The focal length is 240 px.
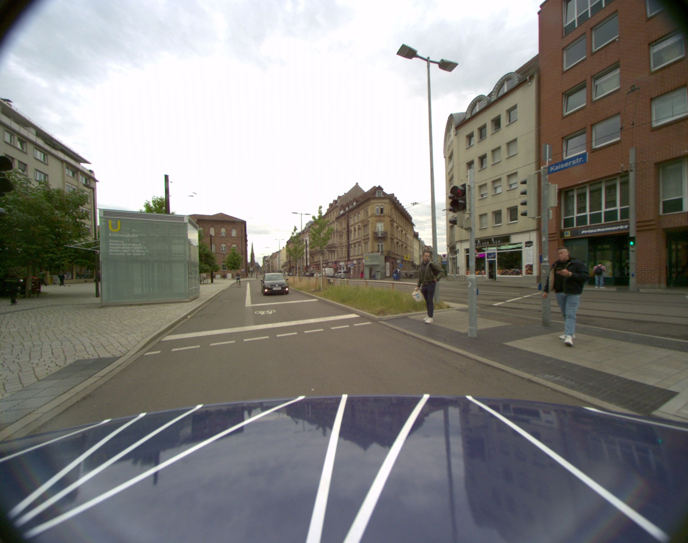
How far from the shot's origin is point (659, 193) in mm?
14143

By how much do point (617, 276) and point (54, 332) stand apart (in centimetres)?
2958

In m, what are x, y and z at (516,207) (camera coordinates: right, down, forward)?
(15.18, -5.84, 21.36)

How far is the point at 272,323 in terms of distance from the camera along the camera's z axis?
7.97 meters

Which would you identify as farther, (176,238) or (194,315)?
(176,238)

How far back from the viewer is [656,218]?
14052 millimetres

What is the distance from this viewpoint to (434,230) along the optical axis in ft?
27.0

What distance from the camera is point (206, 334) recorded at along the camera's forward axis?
6827 millimetres

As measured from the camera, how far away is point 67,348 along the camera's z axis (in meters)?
5.48

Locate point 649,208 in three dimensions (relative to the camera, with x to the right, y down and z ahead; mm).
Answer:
(17712, -3838, 14088)

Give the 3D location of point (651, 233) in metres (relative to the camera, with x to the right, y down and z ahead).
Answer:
(17.98, -2.39, 14.17)

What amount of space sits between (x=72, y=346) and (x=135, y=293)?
6613mm

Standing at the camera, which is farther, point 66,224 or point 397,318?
point 66,224

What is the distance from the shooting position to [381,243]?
152ft

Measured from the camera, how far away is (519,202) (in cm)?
2097

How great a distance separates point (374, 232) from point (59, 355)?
1688 inches

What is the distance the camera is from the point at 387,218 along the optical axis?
46149 millimetres

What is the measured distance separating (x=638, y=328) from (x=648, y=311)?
3399mm

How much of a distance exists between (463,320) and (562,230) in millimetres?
18083

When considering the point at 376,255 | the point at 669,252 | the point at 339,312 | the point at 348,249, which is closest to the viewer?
the point at 339,312

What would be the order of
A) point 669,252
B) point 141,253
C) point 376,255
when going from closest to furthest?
point 141,253, point 669,252, point 376,255

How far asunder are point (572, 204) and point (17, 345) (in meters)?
31.9

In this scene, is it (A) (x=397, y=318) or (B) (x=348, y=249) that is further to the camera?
(B) (x=348, y=249)
